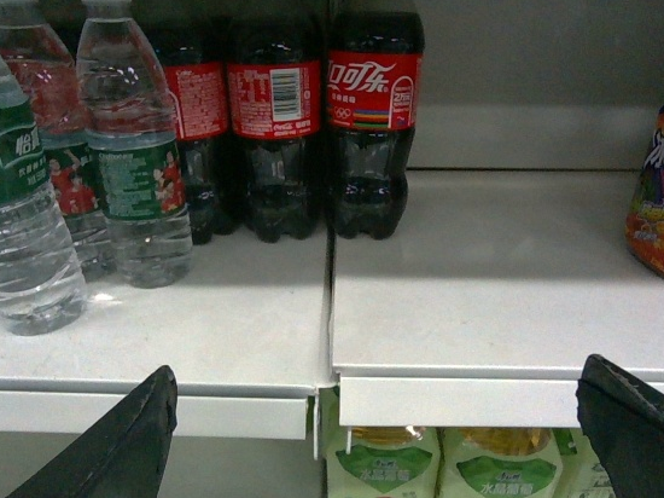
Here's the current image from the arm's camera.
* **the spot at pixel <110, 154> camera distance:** 333 mm
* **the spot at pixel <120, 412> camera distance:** 82 mm
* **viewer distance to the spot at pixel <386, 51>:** 372 mm
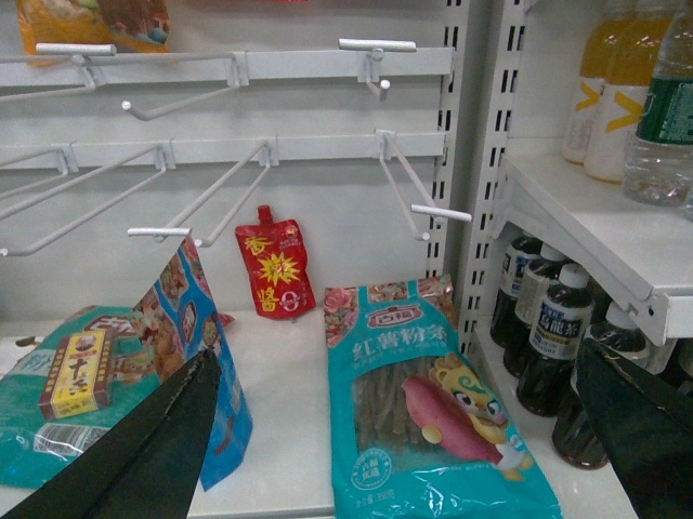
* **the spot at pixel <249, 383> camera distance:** 554 mm
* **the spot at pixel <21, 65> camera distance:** 471 mm
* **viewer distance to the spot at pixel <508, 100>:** 565 mm
